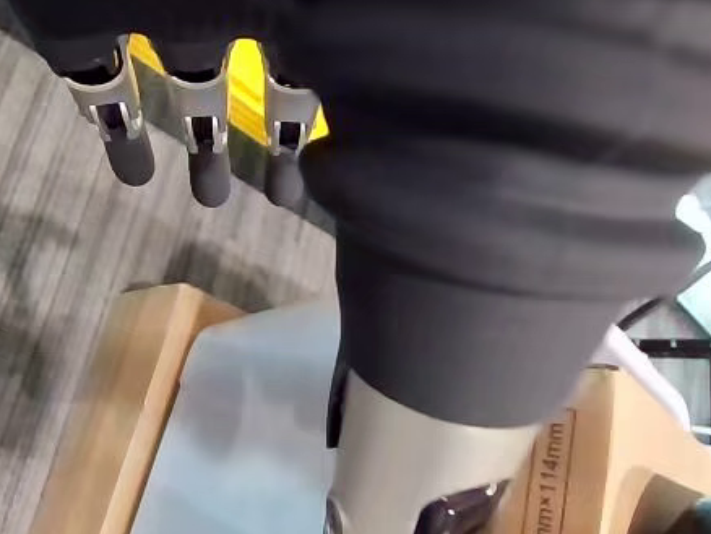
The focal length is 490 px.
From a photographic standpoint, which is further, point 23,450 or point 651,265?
point 23,450

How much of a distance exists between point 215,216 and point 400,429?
66.0 centimetres

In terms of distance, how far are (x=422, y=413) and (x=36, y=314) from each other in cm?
58.4

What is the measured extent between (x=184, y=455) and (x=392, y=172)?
478 mm

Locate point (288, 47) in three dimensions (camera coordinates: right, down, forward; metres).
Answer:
(-0.009, -0.029, 0.065)

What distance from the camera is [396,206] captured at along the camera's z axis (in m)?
0.065

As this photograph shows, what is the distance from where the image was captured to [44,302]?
0.535m

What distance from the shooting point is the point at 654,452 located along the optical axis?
259 millimetres

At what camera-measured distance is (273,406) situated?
1.331 ft

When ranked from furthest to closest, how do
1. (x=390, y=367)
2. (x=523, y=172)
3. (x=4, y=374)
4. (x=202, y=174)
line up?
(x=4, y=374) > (x=202, y=174) > (x=390, y=367) > (x=523, y=172)

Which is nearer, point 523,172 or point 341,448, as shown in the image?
point 523,172

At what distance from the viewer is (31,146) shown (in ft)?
1.778

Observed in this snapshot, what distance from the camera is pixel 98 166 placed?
23.35 inches

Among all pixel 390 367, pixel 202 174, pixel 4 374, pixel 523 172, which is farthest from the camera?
pixel 4 374

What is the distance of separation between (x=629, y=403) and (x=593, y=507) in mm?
52

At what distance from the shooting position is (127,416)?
545 millimetres

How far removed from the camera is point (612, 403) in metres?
0.238

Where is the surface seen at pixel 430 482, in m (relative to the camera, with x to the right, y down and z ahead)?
(0.013, 0.040, 0.093)

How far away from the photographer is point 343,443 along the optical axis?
10.1cm

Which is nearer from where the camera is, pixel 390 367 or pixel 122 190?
pixel 390 367

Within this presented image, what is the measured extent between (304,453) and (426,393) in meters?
0.299

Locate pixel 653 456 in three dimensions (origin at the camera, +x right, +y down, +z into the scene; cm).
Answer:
(14.4, 9.3, 25.6)

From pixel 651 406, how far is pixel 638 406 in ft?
0.055
